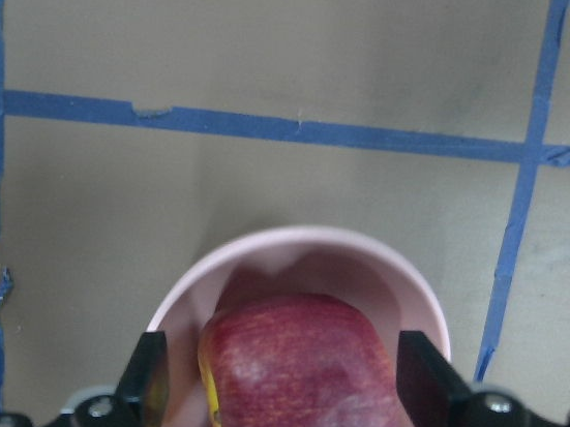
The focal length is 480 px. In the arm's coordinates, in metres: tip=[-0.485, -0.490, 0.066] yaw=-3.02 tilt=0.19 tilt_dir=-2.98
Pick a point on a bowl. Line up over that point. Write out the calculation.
Bowl: pixel (343, 264)
Where the gripper would land: (276, 344)
Offset right in the picture ≈ 0.040 m
Offset up in the picture ≈ 0.015 m
Picture right, in the arm's axes = (cos(yaw), sin(yaw)) = (cos(-3.02), sin(-3.02)) = (-0.993, -0.121)
Picture up, in the arm's axes = (-sin(yaw), cos(yaw)) = (0.121, -0.993)
Move = offset right × picture right + offset up × picture up = 0.040 × (-0.993, -0.121) + 0.015 × (0.121, -0.993) = (-0.038, -0.020) m
Goal = tip + move = (-0.485, -0.490) + (-0.038, -0.020) = (-0.523, -0.510) m
Length of the move = √((-0.038)² + (-0.020)²) = 0.043 m
Lined up already (within 0.02 m)? 0.043 ≥ 0.02, so no
